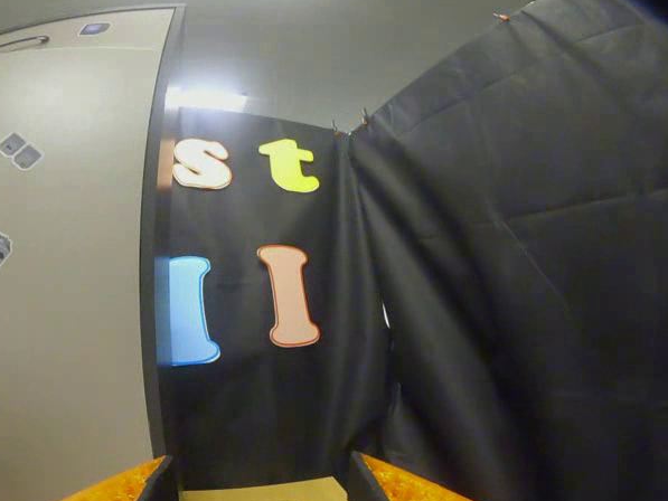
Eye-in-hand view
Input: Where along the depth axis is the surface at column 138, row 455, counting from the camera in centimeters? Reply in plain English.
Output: The surface at column 138, row 455 is at a depth of 30.2cm.
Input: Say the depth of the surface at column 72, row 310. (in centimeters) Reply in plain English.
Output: The surface at column 72, row 310 has a depth from the camera of 30.5cm.
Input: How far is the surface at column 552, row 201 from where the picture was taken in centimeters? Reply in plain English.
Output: From the viewpoint of this photo, the surface at column 552, row 201 is 62.2cm away.
